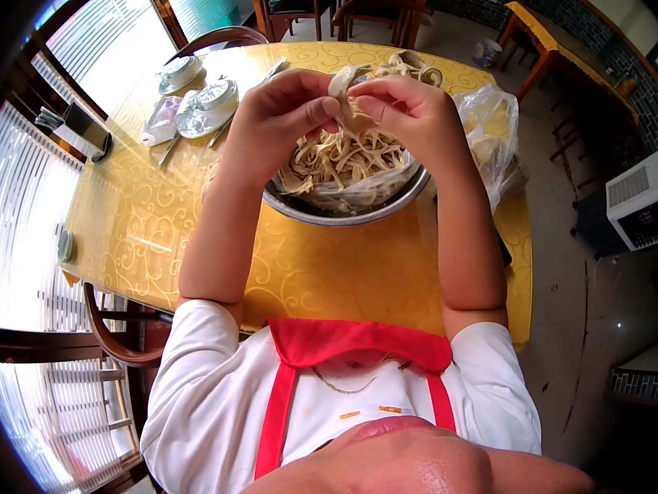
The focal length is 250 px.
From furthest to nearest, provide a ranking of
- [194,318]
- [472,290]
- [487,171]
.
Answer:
[487,171] → [472,290] → [194,318]

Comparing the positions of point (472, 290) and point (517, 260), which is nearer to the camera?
point (472, 290)

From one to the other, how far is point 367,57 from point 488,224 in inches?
19.85

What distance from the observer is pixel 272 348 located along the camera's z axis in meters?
0.239

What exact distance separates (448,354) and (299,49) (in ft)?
2.321

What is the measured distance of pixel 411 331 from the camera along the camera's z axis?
0.293 meters

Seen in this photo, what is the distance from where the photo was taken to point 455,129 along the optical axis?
0.175 m

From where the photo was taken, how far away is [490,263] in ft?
0.818

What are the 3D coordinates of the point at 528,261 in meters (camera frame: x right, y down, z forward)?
(0.367, 0.026, 0.358)

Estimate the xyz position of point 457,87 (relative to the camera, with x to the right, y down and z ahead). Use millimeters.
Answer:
(289, -373, 445)

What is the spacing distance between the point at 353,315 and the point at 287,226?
17.3cm

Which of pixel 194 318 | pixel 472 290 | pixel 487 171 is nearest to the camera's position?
pixel 194 318

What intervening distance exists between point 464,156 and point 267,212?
0.314 m

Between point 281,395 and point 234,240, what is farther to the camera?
point 234,240

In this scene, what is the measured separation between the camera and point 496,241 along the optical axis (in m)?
0.245

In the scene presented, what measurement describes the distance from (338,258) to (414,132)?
234mm

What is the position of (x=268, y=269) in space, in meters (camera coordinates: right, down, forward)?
(-0.095, 0.034, 0.384)

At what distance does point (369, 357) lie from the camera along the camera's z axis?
0.271 meters

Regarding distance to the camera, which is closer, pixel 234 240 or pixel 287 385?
pixel 287 385

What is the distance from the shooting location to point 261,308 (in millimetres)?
366

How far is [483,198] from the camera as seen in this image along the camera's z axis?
217 millimetres

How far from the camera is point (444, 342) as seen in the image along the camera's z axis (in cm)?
28.2

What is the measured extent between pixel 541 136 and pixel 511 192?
1471 mm
